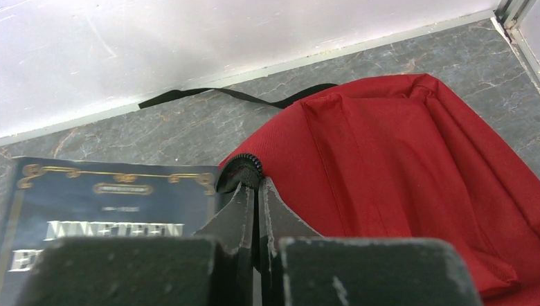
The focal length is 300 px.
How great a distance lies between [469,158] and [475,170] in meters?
0.015

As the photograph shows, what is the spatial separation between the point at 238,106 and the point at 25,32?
1.103 ft

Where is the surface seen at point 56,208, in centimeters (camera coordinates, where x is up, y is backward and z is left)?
(-3.8, -19.9, 14.6)

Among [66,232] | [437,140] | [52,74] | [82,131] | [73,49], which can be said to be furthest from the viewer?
[82,131]

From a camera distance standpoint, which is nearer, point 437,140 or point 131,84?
point 437,140

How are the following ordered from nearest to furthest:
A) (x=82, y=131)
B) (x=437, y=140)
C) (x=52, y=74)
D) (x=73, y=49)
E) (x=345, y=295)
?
(x=345, y=295)
(x=437, y=140)
(x=73, y=49)
(x=52, y=74)
(x=82, y=131)

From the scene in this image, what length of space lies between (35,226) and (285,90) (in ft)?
1.302

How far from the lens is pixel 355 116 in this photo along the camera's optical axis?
381 millimetres

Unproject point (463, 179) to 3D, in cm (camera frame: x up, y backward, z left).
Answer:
(-3.1, -35.3, -22.5)

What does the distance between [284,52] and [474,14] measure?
1.000 ft

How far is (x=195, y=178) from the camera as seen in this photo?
0.227m

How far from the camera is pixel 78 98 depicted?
57.6 centimetres

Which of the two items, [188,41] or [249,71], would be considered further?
[249,71]

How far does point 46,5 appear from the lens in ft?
1.288

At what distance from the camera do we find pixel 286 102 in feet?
1.632

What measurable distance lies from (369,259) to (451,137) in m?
0.392

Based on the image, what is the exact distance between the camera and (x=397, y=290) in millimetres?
31

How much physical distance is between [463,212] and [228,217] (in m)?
0.335

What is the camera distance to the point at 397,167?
1.182 ft

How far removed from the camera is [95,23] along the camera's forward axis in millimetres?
427

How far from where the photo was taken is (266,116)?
0.500 metres

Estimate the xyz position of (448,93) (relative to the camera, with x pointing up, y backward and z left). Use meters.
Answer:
(0.074, -0.376, -0.222)

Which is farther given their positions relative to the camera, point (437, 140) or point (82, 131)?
point (82, 131)
